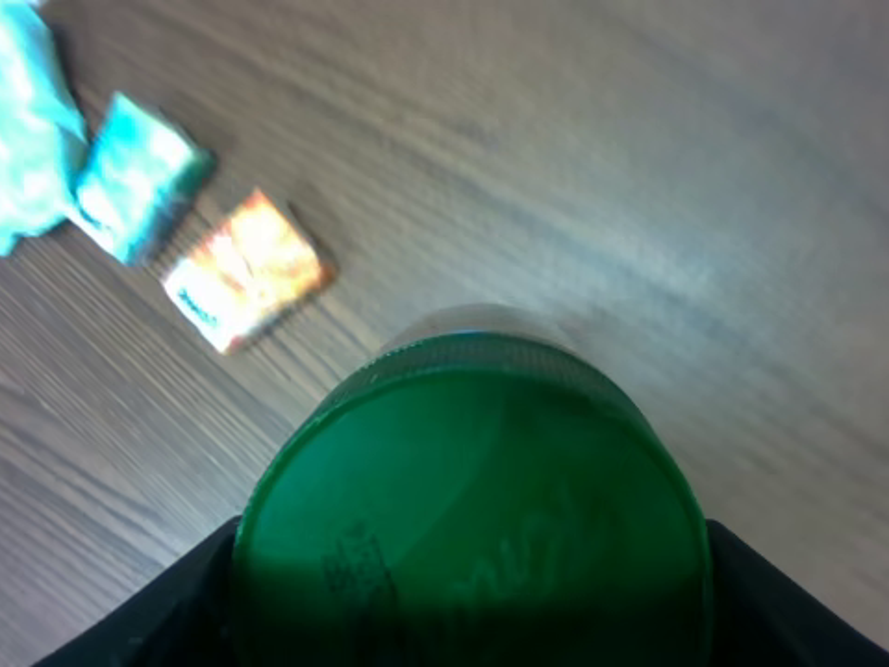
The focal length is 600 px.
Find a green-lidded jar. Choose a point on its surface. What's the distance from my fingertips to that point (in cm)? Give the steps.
Where the fingertips would meet: at (491, 551), depth ≈ 9.5 cm
Green-lidded jar: at (471, 530), depth ≈ 7.6 cm
Ahead = object depth - fingertip depth = 7.6 - 9.5 = -1.9 cm
Right of the fingertips ≈ -0.3 cm
Down from the fingertips ≈ -1.0 cm
Distance = sqrt(ahead^2 + right^2 + down^2) = sqrt((-1.9)^2 + (-0.3)^2 + (-1.0)^2) = 2.2 cm
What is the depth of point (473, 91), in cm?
31.7
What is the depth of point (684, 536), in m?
0.07
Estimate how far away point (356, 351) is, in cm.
32.5
